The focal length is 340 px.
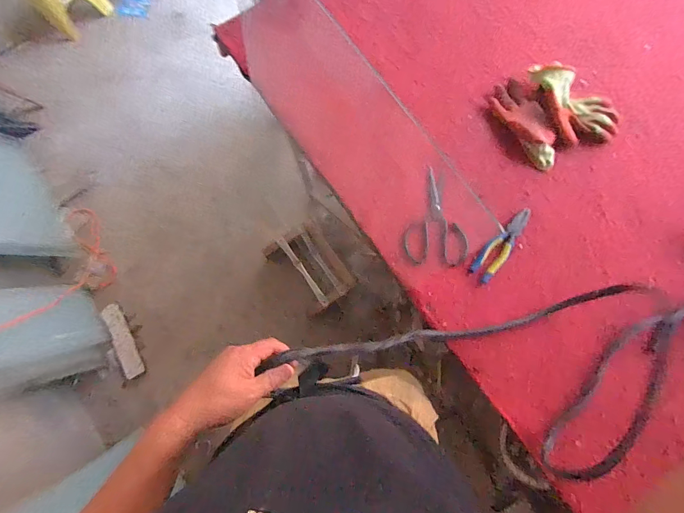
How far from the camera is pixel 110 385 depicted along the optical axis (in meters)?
1.473

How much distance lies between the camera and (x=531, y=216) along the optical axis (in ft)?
2.481

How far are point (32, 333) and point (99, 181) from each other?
79.2cm

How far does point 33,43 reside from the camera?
5.880ft

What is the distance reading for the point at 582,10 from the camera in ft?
3.003

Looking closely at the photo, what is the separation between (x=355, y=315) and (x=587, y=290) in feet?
2.837

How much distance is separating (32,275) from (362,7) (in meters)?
1.638

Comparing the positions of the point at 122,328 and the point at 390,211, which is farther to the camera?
the point at 122,328

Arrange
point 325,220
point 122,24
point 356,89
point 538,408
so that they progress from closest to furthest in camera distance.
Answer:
1. point 538,408
2. point 356,89
3. point 325,220
4. point 122,24

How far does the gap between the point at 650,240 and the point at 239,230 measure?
1493 millimetres

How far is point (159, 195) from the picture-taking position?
175.9cm

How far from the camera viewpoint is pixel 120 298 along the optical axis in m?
1.608

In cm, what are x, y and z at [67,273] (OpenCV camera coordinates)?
(-123.5, 7.7, 153.2)

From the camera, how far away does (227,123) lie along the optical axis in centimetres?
176.2

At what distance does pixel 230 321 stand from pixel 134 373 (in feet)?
1.507

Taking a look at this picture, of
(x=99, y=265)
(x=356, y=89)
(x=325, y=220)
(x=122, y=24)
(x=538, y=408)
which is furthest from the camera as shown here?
(x=122, y=24)

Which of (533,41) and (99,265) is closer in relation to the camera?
(533,41)

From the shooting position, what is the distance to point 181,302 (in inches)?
63.79

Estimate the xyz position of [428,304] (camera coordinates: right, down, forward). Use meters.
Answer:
(0.184, 0.102, 0.726)

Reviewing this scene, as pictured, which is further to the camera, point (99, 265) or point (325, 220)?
point (99, 265)

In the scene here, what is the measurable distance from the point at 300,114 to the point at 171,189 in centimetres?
124.2

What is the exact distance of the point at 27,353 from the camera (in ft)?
4.257

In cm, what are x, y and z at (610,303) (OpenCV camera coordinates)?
(54.0, 9.6, 68.6)
